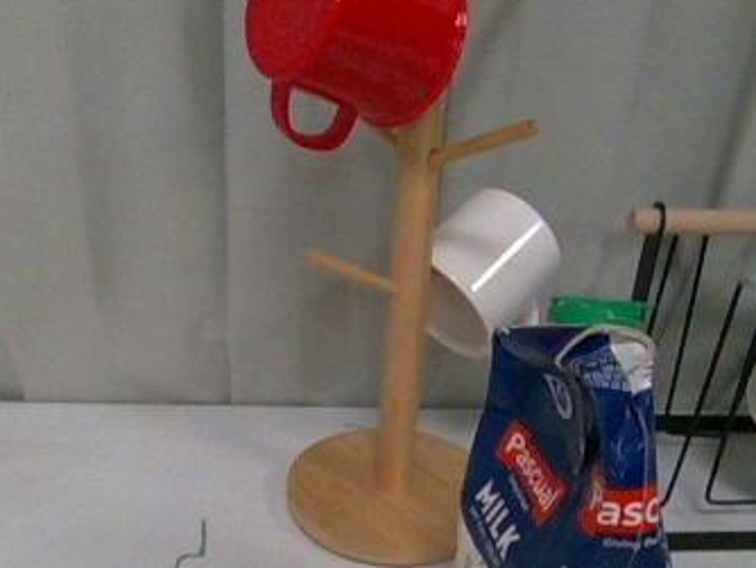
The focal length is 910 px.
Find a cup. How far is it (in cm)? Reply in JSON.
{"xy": [356, 21], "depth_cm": 34.3}
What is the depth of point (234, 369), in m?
0.606
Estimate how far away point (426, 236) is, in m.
0.447
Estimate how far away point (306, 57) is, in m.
0.351
